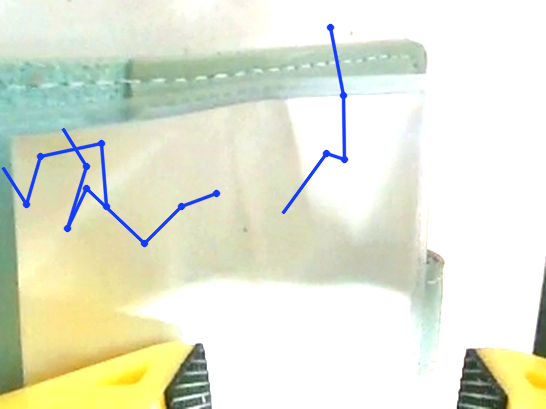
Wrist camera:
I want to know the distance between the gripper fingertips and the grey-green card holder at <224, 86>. 4.5 cm
